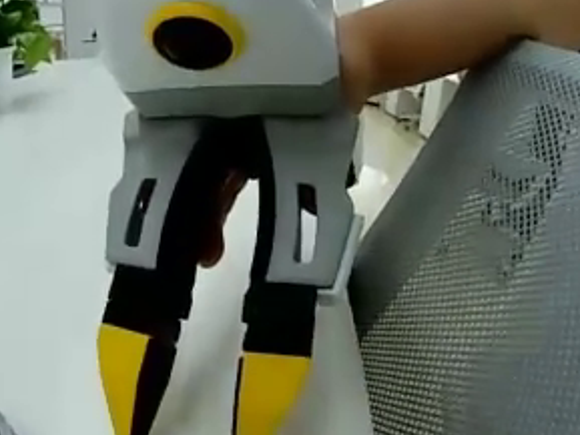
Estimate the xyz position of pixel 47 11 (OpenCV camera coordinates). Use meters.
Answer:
(-2.221, -2.183, 3.383)

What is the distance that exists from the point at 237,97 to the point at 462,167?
0.504 feet

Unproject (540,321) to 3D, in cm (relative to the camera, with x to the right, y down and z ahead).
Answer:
(10.6, 3.7, 15.0)

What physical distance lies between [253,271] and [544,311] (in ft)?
0.40

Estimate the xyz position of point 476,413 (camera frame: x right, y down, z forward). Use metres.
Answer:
(0.081, 0.074, 0.150)

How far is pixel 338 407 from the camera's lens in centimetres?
17.4

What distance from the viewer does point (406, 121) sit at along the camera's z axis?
509.0 centimetres

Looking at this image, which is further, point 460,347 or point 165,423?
point 460,347

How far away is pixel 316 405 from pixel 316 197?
9.4cm

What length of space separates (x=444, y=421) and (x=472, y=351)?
0.03m

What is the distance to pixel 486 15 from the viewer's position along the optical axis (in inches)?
8.48

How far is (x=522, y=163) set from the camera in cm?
19.7

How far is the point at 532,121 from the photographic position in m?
0.20

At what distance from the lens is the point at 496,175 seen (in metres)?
0.21

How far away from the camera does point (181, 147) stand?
0.505 ft

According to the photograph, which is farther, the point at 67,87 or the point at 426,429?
the point at 67,87

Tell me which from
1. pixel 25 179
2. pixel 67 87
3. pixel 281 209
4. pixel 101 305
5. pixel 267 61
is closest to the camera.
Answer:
pixel 267 61

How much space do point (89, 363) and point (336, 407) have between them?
0.378 ft

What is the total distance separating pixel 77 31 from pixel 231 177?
5.69m

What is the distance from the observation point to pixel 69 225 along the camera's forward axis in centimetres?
28.5

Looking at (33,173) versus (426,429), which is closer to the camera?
(426,429)

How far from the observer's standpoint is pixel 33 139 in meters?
0.49

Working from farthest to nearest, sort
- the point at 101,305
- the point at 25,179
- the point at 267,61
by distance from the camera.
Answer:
the point at 25,179, the point at 101,305, the point at 267,61
